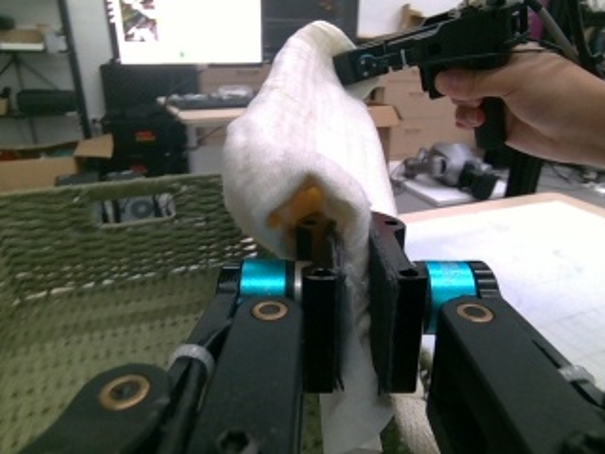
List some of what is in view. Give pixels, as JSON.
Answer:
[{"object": "towel", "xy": [303, 152]}]

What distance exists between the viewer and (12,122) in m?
2.725

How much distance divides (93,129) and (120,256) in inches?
107.63

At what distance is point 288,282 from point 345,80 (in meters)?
0.266

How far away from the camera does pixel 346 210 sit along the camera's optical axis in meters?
0.102

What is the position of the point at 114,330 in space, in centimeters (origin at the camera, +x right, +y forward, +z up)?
(-17.8, 38.9, -9.8)

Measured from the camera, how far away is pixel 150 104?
282.7 centimetres

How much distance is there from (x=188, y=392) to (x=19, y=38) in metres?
3.217

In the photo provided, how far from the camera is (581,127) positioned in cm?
28.0

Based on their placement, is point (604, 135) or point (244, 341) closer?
point (244, 341)

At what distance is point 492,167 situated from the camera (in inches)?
105.45

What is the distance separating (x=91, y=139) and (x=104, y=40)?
68.9 centimetres

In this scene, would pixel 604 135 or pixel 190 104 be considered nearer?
pixel 604 135

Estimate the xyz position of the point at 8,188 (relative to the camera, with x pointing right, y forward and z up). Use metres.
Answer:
(-1.588, 2.215, 0.209)

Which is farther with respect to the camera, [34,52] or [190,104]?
[34,52]

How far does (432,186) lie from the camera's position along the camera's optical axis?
273.8 centimetres

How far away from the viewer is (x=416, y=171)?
2.894m

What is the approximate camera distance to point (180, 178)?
0.441 metres
